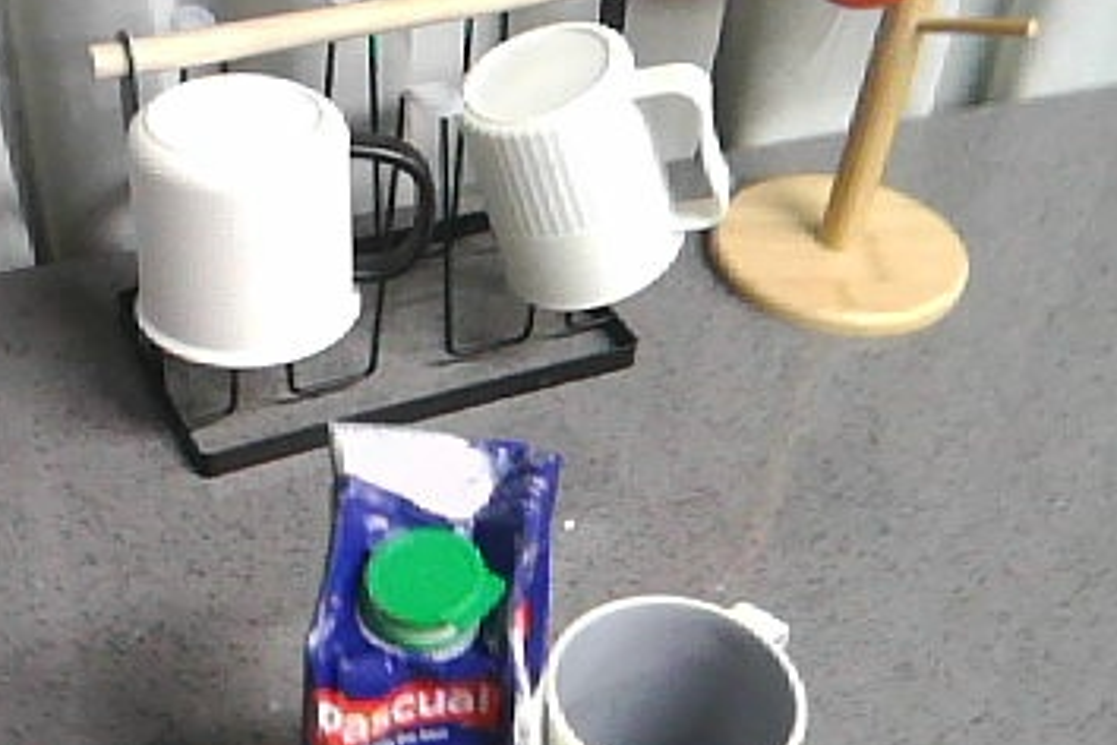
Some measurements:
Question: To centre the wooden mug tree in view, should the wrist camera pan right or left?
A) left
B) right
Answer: B

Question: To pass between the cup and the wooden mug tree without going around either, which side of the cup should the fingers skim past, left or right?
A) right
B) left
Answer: A

